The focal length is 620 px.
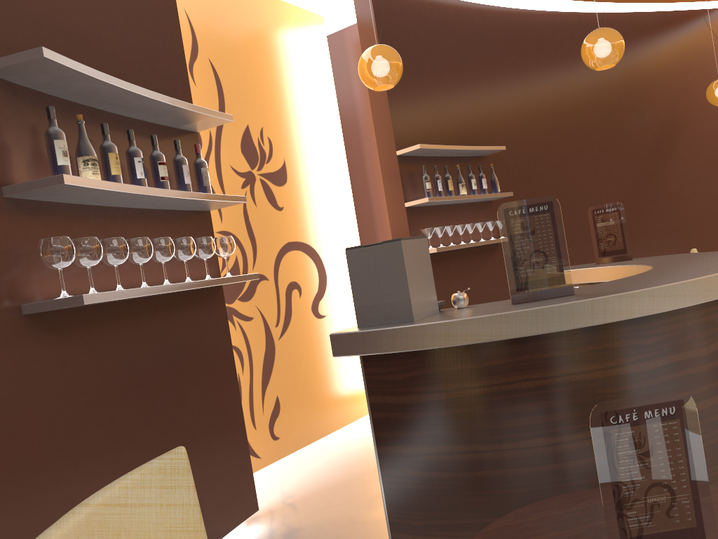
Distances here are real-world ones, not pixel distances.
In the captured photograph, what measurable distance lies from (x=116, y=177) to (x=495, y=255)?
421cm

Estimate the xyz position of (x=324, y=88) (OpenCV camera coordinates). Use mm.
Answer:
(-327, -1708, 5860)

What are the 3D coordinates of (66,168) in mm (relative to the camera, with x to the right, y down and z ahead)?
(-1083, -376, 2307)

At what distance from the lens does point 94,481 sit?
2419mm

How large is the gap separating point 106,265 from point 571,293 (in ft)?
6.46

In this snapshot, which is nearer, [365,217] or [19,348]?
[19,348]

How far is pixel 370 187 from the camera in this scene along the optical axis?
6377 millimetres

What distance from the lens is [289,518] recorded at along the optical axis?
356 cm

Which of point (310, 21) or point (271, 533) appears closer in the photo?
point (271, 533)

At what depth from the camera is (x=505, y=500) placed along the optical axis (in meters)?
2.36

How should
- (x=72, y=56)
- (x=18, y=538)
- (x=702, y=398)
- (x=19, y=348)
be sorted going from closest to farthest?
(x=18, y=538)
(x=19, y=348)
(x=702, y=398)
(x=72, y=56)

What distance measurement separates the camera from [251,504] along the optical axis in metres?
3.43

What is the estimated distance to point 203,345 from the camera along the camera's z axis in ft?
10.7

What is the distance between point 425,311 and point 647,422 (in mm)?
1413

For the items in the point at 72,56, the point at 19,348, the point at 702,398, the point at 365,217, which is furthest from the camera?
the point at 365,217

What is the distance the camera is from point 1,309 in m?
2.11

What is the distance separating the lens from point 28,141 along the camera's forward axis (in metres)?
2.36

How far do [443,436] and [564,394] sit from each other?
1.59ft

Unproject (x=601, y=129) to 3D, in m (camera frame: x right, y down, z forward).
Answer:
(2.75, -1.58, 7.04)

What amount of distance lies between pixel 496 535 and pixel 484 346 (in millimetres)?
971

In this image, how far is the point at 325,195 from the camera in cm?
566

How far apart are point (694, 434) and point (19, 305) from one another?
2.10m

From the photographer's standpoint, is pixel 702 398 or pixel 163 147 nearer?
pixel 702 398
